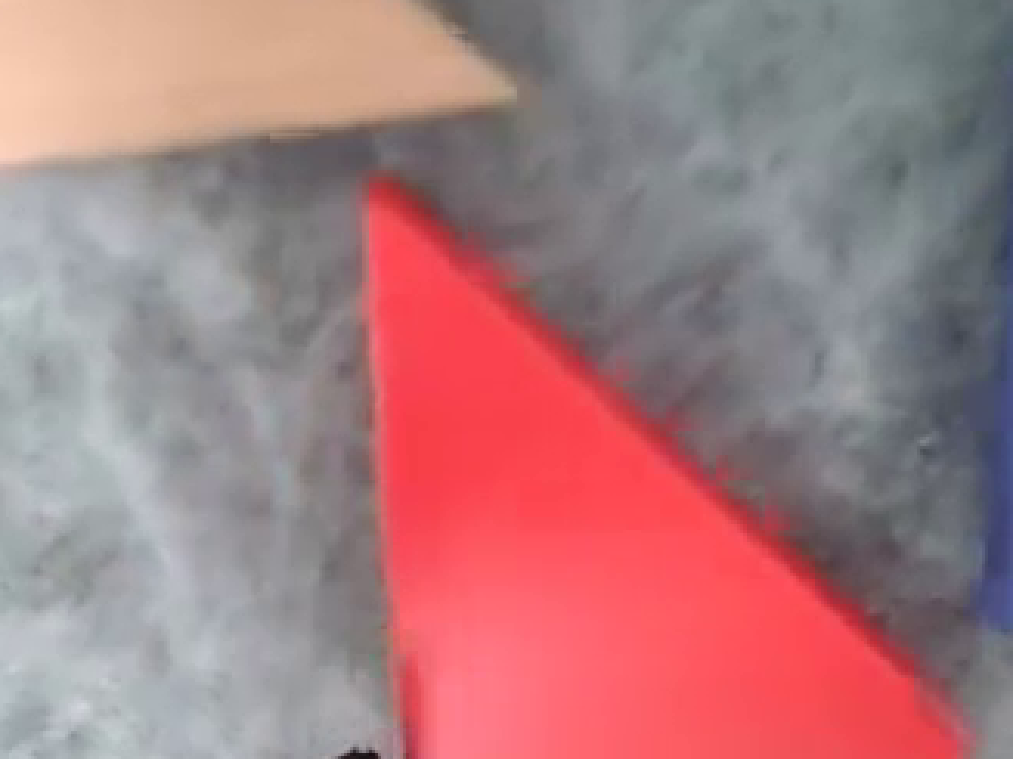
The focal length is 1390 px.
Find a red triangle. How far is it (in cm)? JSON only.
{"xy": [658, 732], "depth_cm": 11.2}
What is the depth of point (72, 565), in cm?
12.0
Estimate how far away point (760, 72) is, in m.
0.099
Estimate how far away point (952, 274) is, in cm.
10.6
